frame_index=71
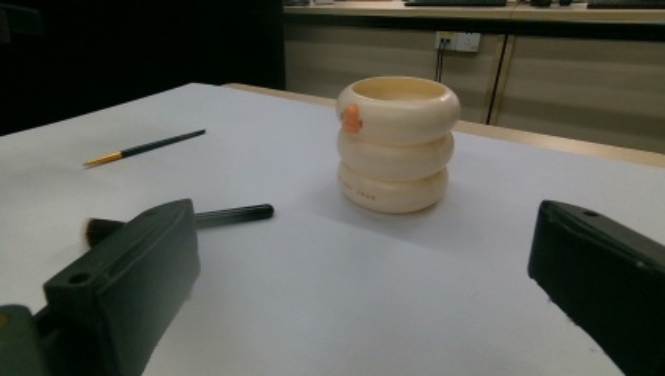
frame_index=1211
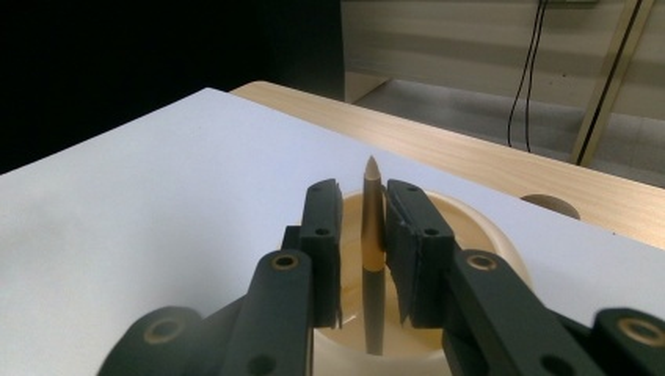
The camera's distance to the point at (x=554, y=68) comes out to 116 centimeters.
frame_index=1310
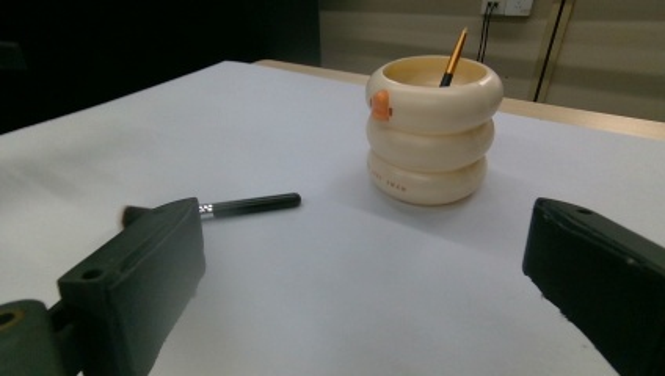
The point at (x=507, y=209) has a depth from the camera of 27 centimeters.
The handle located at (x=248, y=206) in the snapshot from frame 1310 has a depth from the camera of 29 centimeters.
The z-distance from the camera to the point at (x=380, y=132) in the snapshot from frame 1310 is 26 centimeters.
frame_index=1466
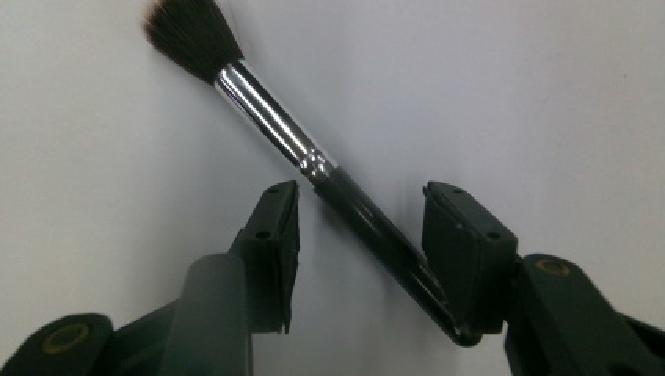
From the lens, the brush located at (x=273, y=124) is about 11 centimeters away.
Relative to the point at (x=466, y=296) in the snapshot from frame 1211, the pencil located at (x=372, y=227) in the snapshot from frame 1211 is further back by 4 centimeters.
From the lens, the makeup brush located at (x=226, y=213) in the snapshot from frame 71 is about 29 centimeters away.
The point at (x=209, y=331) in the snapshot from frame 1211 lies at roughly 6 centimeters from the camera.
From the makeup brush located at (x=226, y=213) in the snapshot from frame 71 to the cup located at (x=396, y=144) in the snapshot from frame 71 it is 15 centimeters.
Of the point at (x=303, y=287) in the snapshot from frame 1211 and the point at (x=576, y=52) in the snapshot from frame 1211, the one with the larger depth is the point at (x=576, y=52) in the snapshot from frame 1211.
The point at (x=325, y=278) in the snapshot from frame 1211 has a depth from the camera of 8 centimeters.
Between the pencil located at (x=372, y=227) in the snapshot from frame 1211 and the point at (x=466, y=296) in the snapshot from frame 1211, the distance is 4 centimeters.
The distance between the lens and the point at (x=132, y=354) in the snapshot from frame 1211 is 5 centimeters.
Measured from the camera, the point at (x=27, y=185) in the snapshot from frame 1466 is 12 centimeters away.
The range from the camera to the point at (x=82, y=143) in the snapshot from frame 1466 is 12 centimeters.
